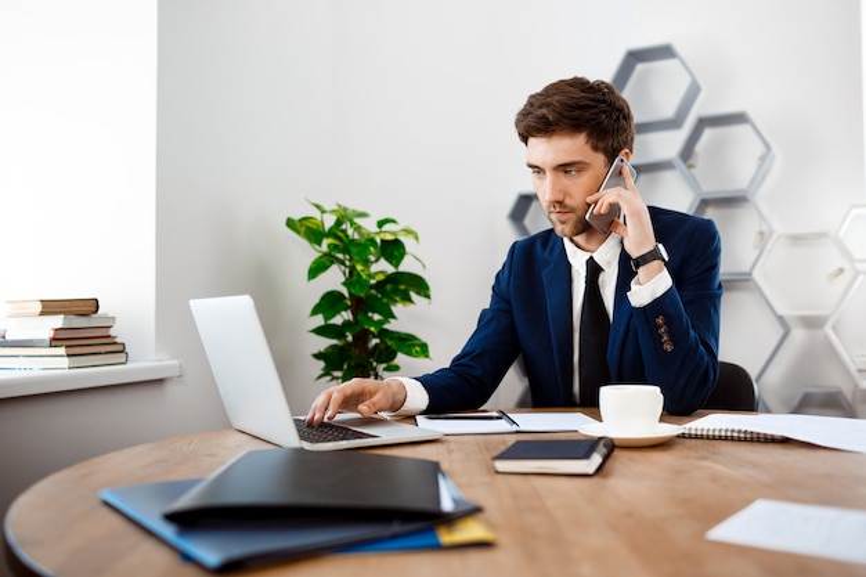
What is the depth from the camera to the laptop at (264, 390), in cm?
116.2
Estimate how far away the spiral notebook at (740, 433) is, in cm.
118.8
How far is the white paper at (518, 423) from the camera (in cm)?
136.3
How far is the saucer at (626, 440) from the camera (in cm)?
111.4
